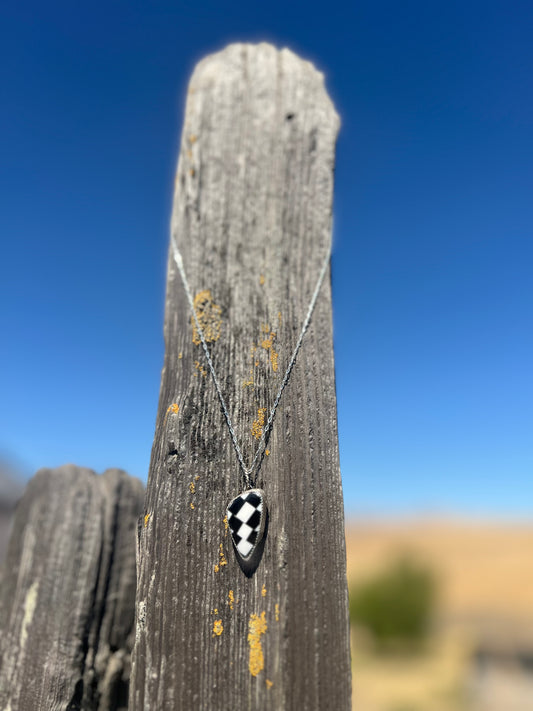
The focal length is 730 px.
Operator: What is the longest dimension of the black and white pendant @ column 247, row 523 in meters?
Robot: about 0.029 meters
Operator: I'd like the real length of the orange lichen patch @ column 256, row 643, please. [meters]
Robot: about 0.023 meters
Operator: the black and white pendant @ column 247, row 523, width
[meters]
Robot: about 0.014 meters
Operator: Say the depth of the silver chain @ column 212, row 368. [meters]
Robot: about 0.307 meters
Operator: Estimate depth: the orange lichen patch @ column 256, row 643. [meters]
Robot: about 0.274 meters
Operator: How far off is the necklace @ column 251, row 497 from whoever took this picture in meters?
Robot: about 0.287 meters
